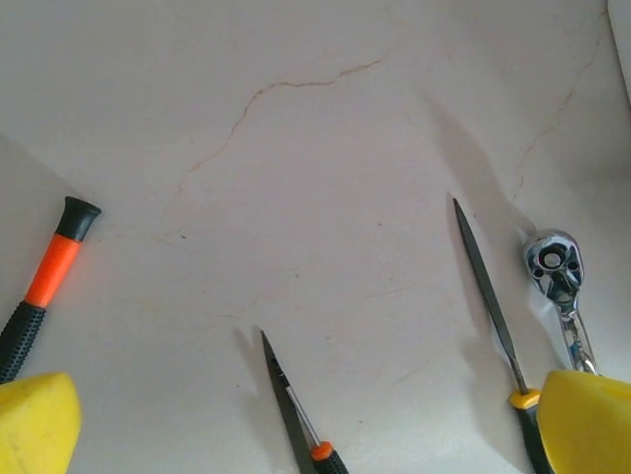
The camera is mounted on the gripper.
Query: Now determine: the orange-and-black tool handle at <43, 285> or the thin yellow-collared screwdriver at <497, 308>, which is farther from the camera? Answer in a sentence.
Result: The thin yellow-collared screwdriver is farther.
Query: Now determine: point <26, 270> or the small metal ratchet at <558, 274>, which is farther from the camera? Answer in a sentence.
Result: The small metal ratchet at <558, 274> is farther.
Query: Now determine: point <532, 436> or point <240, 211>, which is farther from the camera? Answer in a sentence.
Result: Point <532, 436> is farther.
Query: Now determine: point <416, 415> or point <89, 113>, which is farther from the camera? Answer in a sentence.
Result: Point <416, 415> is farther.
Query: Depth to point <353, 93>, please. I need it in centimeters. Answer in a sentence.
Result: It's roughly 23.8 cm from the lens.
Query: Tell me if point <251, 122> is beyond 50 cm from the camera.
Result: No
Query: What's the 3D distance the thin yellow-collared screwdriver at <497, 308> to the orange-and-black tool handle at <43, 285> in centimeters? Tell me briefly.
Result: Best guess: 22.8 cm.
